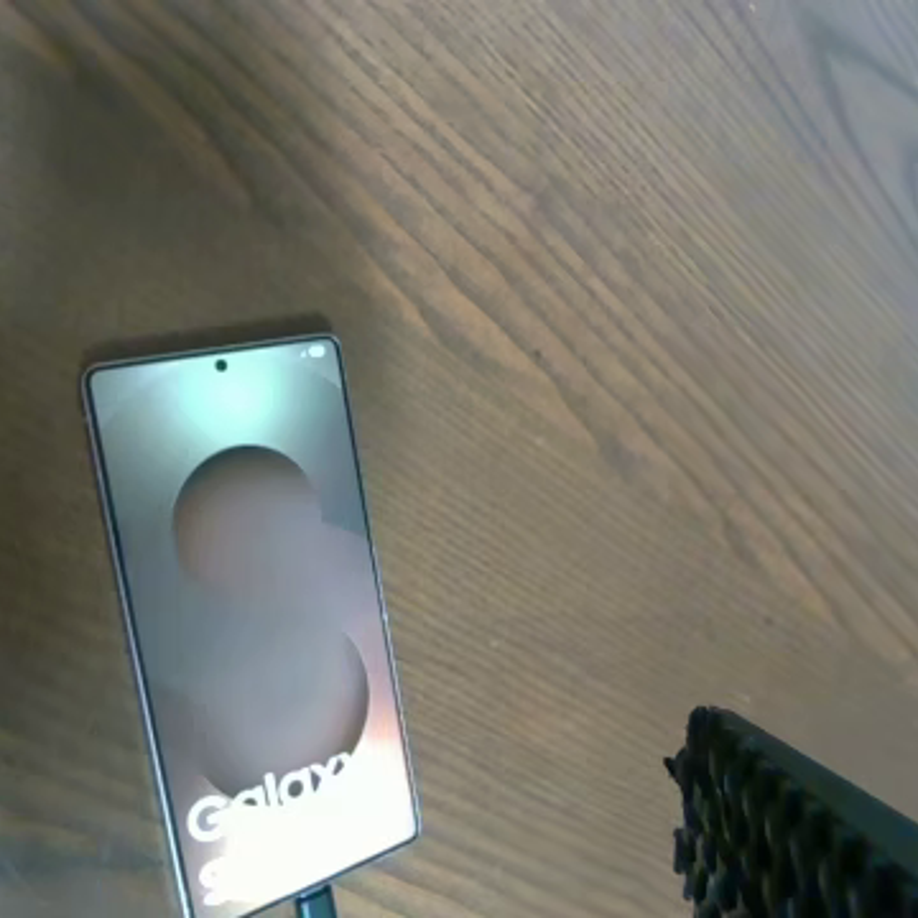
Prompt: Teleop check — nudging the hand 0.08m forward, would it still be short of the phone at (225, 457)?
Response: Yes.

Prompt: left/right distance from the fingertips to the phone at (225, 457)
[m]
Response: About 0.033m to the left.

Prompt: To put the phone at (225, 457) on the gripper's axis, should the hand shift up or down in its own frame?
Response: Shift down.

